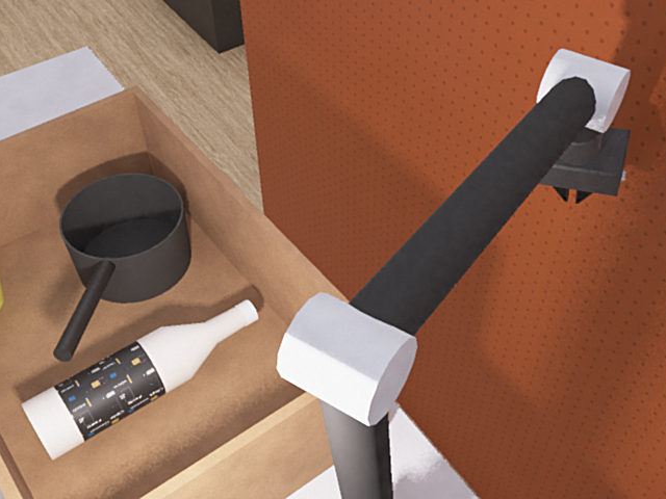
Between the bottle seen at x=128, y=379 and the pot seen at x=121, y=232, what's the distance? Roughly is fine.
around 13 in

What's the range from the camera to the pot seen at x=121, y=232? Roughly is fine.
around 47 in

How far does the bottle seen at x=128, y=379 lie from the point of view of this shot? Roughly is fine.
around 37 in

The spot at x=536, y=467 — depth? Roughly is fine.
around 59 in

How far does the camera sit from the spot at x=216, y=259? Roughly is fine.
around 46 in

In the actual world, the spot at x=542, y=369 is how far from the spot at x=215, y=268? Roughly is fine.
around 23 in

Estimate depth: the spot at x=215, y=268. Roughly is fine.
around 45 in

